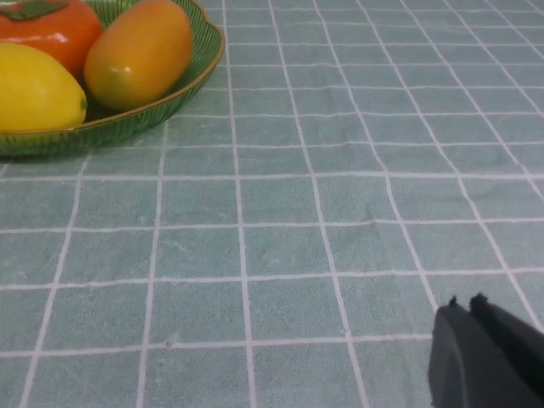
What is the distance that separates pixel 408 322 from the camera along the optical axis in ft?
0.871

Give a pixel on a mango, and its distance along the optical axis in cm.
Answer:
[139,53], 36.2 cm

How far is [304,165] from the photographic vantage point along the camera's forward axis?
0.358 m

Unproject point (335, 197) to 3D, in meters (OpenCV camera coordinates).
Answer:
(0.040, -0.004, 0.335)

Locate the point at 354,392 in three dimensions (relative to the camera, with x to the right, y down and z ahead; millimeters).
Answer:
(36, 83, 235)

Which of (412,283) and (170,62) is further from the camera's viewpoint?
(170,62)

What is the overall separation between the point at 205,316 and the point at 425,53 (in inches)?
13.83

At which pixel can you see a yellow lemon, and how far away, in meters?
(7,89), 0.316 meters

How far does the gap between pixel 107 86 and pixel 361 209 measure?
0.612 feet

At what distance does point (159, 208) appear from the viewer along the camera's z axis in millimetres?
318

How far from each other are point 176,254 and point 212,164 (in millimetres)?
84

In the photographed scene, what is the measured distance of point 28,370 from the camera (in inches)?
9.23

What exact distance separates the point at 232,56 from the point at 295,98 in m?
0.088

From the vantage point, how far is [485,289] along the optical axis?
285 millimetres

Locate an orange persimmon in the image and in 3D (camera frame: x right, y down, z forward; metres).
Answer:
(48, 30), at (-0.154, -0.120, 0.370)

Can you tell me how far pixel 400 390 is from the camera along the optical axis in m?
0.237

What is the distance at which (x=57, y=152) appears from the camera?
35.1cm

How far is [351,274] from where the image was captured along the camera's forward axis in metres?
0.287

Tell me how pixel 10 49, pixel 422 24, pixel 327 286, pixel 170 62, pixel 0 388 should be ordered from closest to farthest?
pixel 0 388
pixel 327 286
pixel 10 49
pixel 170 62
pixel 422 24

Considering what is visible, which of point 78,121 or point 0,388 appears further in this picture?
point 78,121
